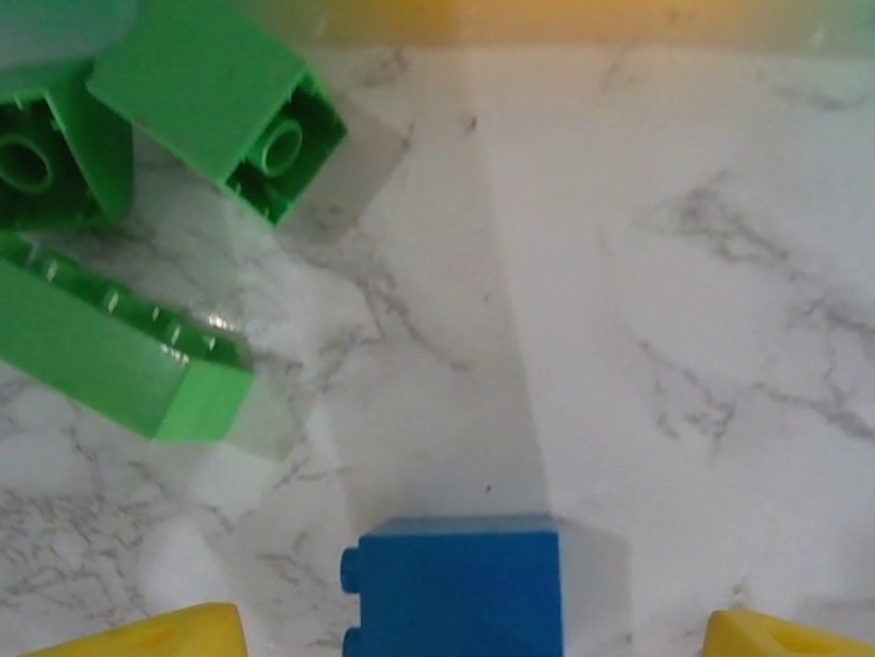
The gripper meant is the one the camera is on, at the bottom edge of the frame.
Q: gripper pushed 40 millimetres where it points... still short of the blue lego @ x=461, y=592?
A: nope
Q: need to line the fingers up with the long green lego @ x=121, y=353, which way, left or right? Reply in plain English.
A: With respect to the fingers, the long green lego @ x=121, y=353 is located on the left.
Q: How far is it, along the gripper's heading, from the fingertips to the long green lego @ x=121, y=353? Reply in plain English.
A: The remaining forward travel before the fingers are even with the long green lego @ x=121, y=353 is 5.6 centimetres.
